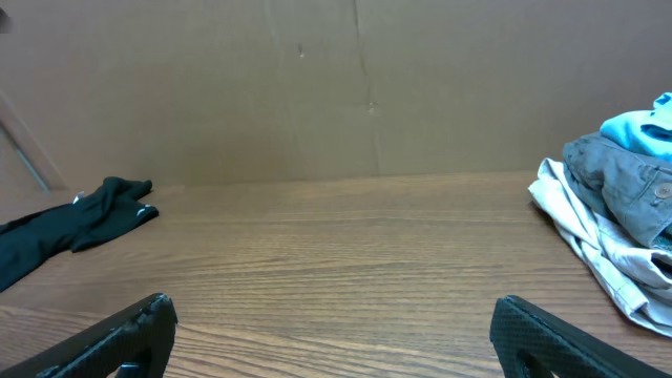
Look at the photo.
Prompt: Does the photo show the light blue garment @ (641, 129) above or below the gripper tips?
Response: above

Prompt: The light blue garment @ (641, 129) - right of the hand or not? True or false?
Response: true

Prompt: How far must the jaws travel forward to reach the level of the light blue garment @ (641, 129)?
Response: roughly 274 millimetres

